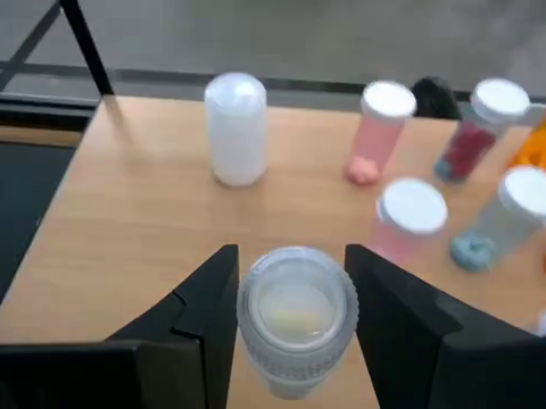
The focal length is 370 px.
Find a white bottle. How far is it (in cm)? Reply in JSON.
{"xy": [237, 127], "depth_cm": 19.0}
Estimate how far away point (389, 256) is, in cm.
17.5
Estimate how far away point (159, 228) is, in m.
0.212
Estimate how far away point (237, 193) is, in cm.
22.8
